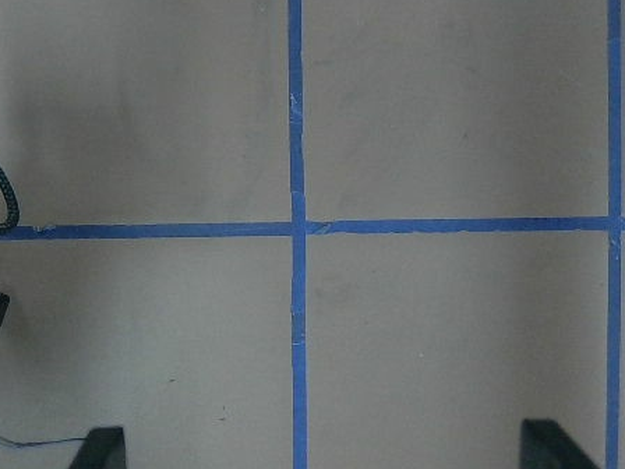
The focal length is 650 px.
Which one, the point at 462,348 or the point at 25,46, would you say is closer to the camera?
the point at 25,46

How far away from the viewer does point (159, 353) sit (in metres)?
0.472

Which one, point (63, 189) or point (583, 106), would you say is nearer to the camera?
point (63, 189)

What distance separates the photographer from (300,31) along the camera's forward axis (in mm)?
465

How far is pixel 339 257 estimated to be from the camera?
481 mm

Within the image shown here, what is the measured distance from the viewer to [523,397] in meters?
0.506

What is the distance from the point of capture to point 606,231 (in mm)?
502

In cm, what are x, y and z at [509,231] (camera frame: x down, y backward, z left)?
(-0.3, -49.4, -14.6)

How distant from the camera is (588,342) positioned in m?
0.508

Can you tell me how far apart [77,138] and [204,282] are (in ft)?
0.453

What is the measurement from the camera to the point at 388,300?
19.22 inches

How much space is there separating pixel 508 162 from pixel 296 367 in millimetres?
218

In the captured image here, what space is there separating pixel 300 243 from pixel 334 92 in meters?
0.113

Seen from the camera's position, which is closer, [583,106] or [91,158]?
[91,158]

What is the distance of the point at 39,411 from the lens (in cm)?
46.6

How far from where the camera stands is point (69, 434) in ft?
1.541

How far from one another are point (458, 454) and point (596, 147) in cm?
25.2

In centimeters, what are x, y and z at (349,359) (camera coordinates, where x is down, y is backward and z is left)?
(9.2, -48.8, -2.7)

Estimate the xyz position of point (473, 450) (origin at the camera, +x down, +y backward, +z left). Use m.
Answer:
(0.162, -0.505, -0.121)

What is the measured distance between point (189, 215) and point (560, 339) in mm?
293

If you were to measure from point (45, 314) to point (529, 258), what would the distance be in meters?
0.358
